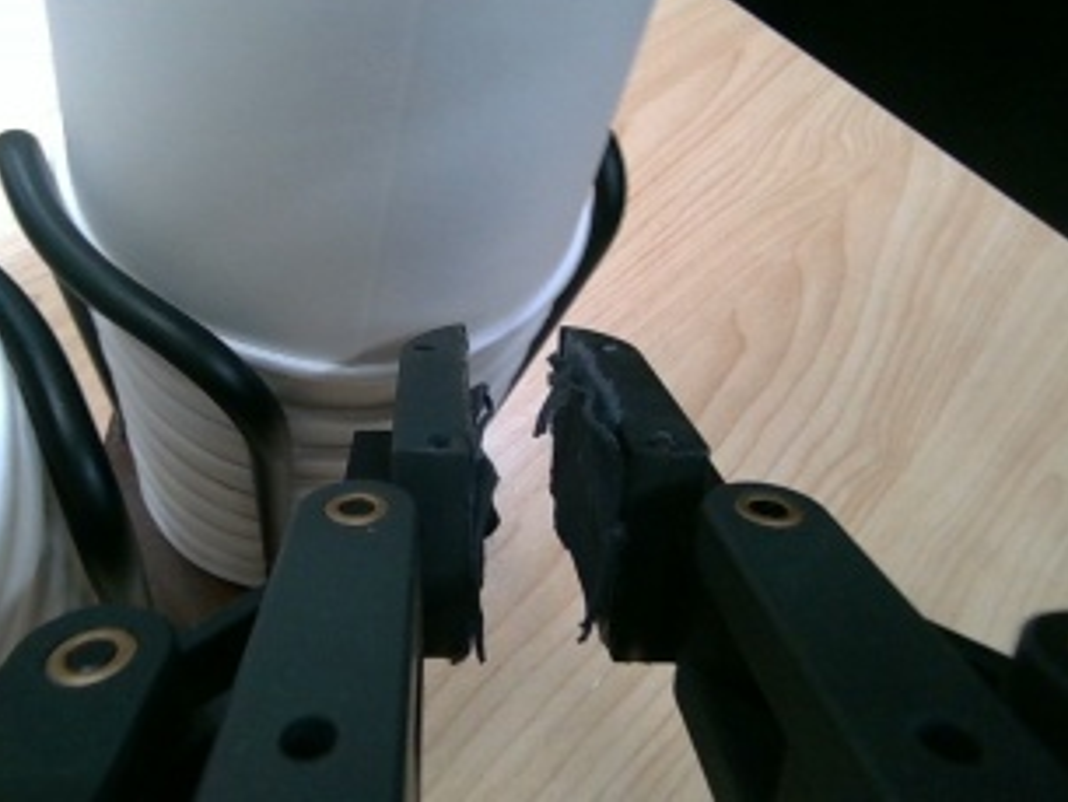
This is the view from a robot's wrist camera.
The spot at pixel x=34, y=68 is 0 mm above the table.
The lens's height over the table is 214 mm.
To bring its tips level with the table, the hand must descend 117 mm.
